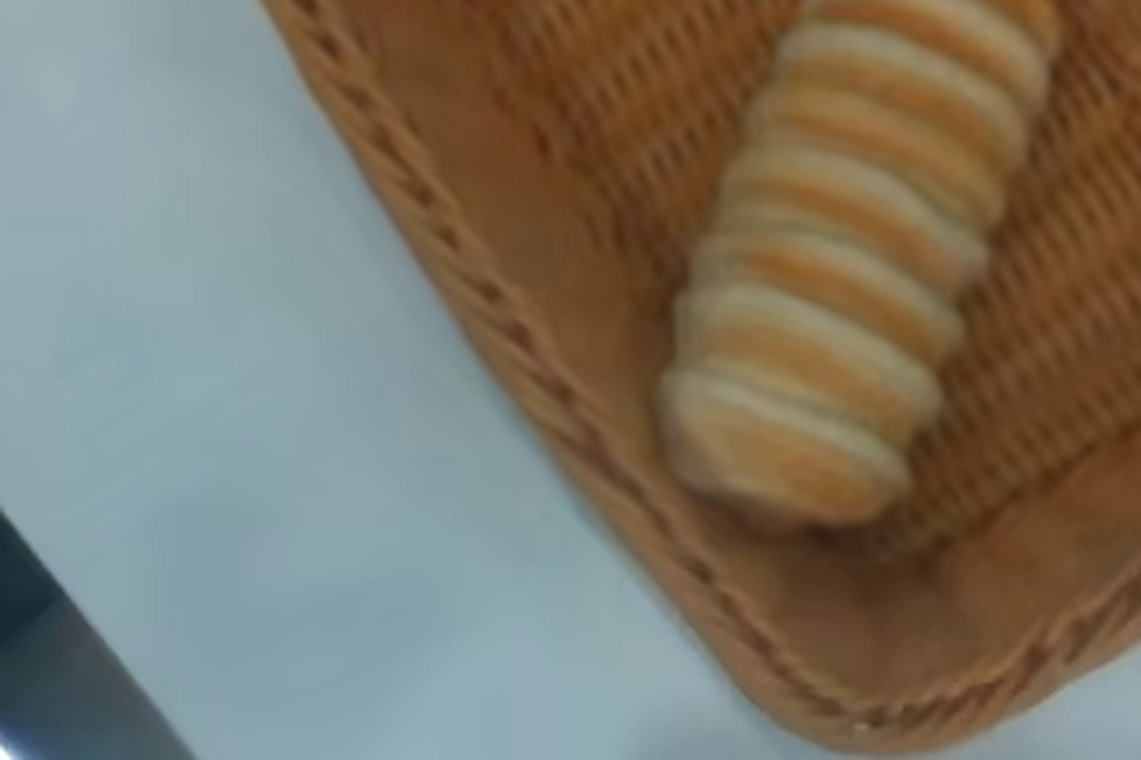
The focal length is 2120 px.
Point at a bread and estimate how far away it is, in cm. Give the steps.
Position in the image: (887, 131)
Edge pixels: (723, 179), (985, 266)
Apparent size = sqrt((985 - 723)^2 + (266 - 179)^2) = 276 px
Actual size ≈ 6.2 cm
Distance from the camera = focal length * actual size / apparent size = 2120 * 6.2 / 276 = 47.6 cm
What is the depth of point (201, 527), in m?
0.534
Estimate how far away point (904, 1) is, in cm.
47.6
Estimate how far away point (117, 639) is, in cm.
53.4
